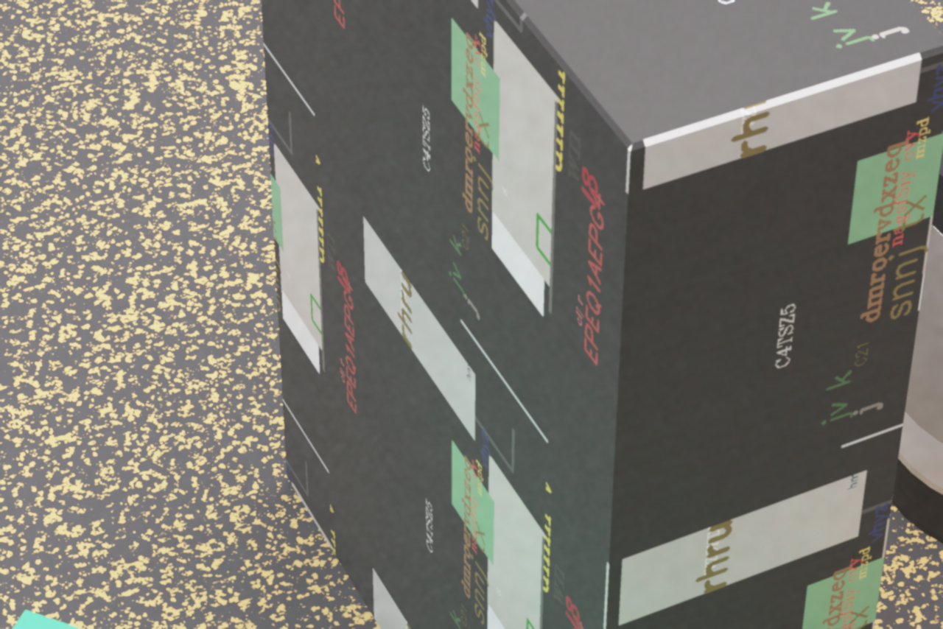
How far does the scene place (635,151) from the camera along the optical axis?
0.463m

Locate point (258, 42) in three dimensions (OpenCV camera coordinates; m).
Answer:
(-0.058, -0.075, 0.828)

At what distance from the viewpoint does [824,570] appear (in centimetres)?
55.6

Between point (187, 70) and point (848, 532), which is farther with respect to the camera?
point (187, 70)

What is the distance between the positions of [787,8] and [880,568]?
12.6 centimetres

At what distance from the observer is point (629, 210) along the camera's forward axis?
47.1 centimetres

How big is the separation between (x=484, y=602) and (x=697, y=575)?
69mm

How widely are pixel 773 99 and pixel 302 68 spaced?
153 millimetres

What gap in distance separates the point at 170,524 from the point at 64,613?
3.5cm

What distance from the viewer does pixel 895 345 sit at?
52.3 centimetres

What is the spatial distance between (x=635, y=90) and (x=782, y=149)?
0.085 ft

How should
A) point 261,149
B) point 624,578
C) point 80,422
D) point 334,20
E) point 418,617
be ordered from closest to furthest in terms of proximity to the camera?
point 624,578
point 334,20
point 418,617
point 80,422
point 261,149

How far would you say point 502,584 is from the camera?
0.583 metres

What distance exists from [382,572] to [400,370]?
0.071 metres

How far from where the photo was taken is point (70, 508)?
0.699 m

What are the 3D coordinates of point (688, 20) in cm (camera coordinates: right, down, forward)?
(3.5, -4.7, 48.5)

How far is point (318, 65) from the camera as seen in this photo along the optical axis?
1.937 feet

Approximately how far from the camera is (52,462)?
0.710m

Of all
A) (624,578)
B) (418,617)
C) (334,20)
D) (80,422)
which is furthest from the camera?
(80,422)

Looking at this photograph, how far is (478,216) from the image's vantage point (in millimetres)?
533

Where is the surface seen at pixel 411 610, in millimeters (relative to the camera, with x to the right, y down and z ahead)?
(-13, 63, 645)

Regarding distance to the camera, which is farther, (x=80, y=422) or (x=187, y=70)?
(x=187, y=70)

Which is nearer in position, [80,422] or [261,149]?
[80,422]
